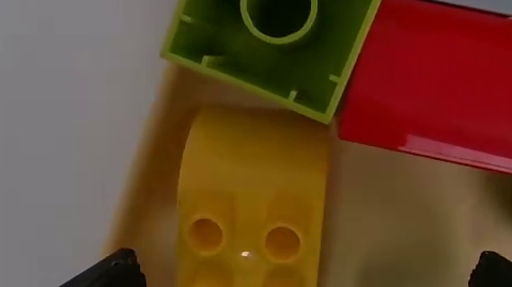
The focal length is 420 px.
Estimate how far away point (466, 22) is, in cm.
8.1
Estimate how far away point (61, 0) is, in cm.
10.8
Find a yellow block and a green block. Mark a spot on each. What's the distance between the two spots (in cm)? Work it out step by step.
Yellow block: pixel (251, 232), depth ~ 9.1 cm
Green block: pixel (362, 2), depth ~ 7.1 cm
Gap in the image plane ~ 4.9 cm
Depth gap = 9.1 - 7.1 = 2.0 cm
Distance = sqrt(gap in the image plane**2 + depth gap**2) = sqrt(4.9**2 + 2.0**2) = 5.3 cm
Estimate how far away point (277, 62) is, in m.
0.083
